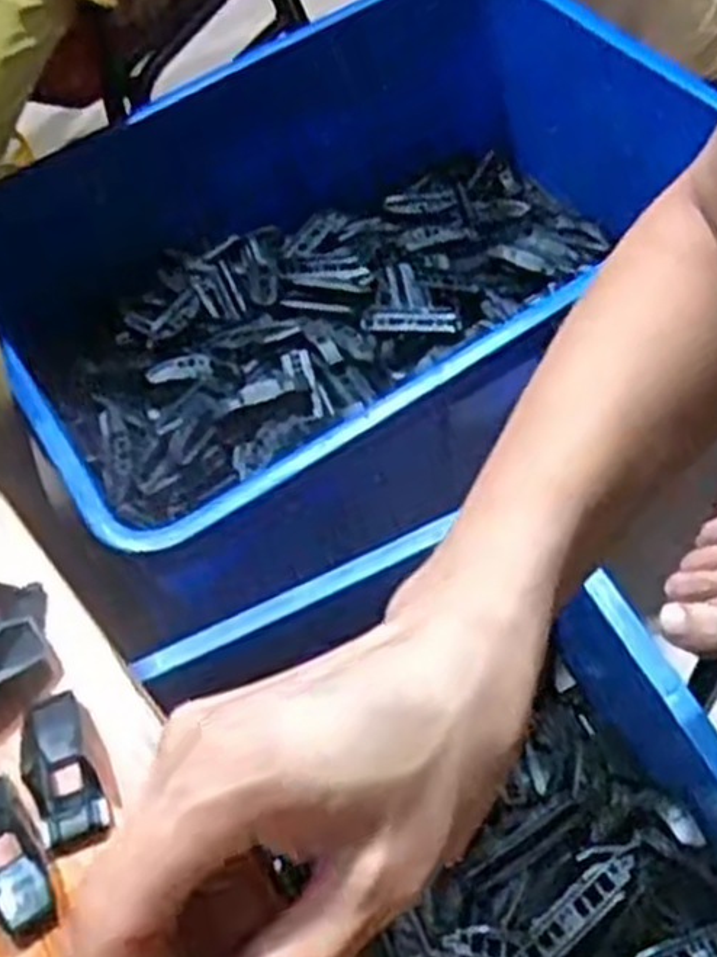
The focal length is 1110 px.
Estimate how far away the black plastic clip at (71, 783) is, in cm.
31.4
